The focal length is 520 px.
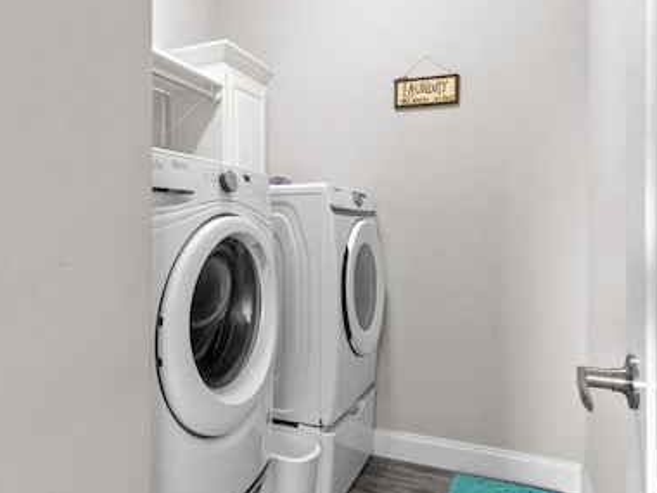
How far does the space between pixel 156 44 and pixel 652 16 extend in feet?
7.36

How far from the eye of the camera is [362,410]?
2271 millimetres

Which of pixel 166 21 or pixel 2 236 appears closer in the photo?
pixel 2 236

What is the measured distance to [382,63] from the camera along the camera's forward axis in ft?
8.38

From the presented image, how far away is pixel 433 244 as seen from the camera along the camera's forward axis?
248 centimetres

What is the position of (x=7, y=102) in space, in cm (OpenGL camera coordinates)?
(-33, 15, -50)

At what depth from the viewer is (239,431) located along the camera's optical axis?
127 cm

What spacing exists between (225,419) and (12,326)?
29.0 inches

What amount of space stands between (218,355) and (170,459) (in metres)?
0.42

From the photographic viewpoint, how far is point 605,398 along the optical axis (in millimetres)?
1684

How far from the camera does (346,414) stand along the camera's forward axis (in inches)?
83.2

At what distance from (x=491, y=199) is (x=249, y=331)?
1.41 m

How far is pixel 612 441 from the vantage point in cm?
157

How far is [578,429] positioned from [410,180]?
127 centimetres

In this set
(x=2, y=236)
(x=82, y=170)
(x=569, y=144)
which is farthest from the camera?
(x=569, y=144)

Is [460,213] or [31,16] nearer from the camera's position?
[31,16]

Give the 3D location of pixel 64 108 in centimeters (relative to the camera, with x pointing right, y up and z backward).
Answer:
(-31, 16, -57)

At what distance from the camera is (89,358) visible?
1.97ft

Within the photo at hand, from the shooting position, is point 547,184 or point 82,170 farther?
point 547,184

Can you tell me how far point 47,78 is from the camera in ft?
1.79

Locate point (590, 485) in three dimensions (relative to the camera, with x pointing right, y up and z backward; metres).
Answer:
(0.96, -0.90, -2.06)

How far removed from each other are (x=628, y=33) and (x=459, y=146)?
1747 millimetres

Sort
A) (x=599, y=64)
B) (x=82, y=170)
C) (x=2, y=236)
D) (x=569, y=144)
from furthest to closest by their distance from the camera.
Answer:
(x=569, y=144)
(x=599, y=64)
(x=82, y=170)
(x=2, y=236)
